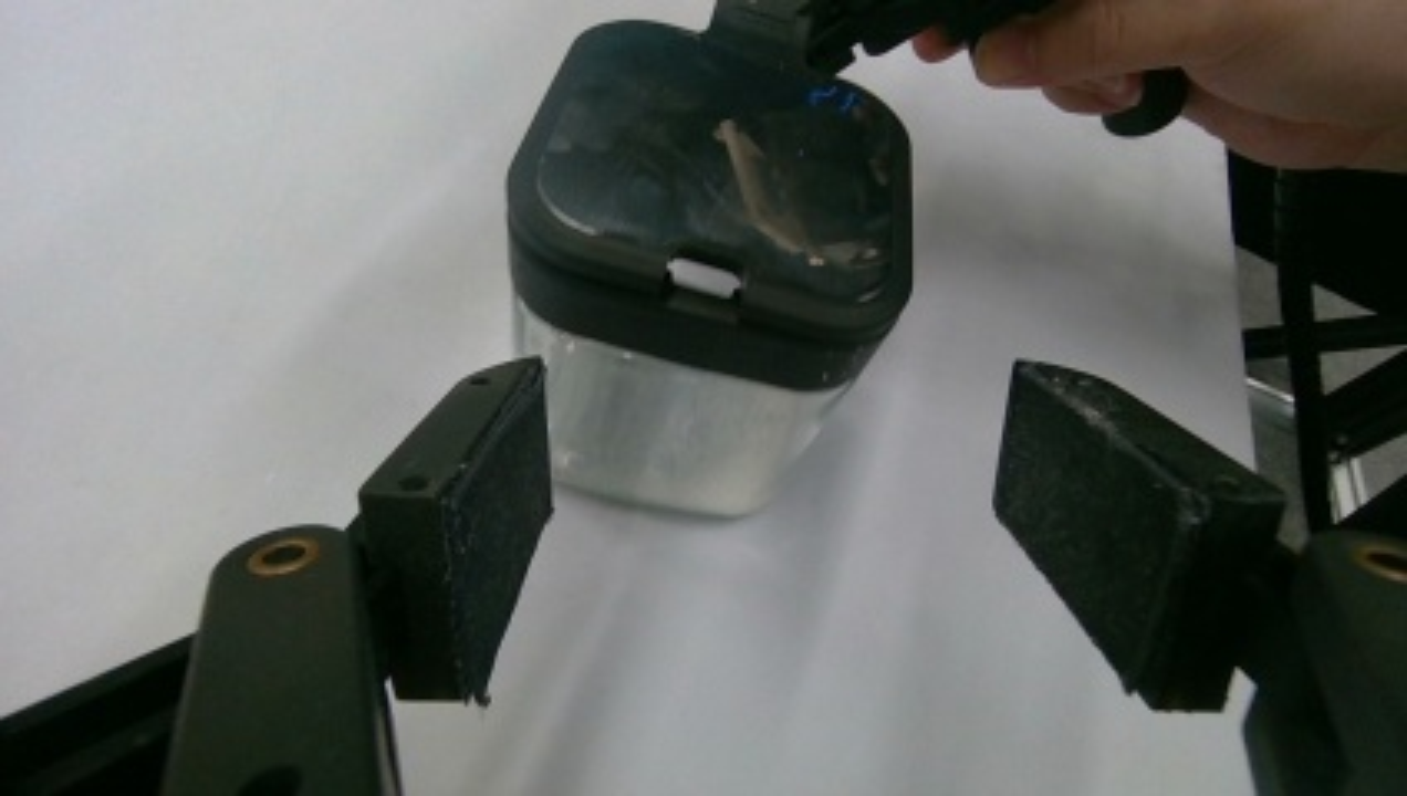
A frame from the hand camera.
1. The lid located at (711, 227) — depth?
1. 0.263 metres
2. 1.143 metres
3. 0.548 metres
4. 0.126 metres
4.
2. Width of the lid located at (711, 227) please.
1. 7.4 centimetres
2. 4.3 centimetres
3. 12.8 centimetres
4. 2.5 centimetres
1.
